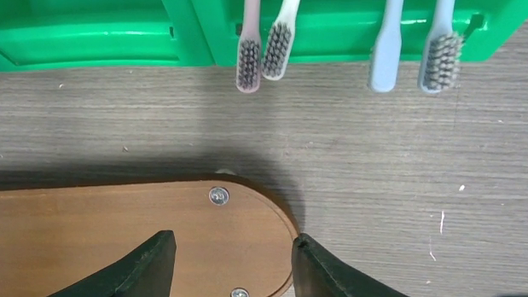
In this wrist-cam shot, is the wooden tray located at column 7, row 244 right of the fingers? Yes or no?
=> no
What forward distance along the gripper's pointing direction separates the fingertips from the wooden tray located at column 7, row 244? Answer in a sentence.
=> For the fingertips to be even with the wooden tray located at column 7, row 244, the arm must advance 6.0 centimeters.
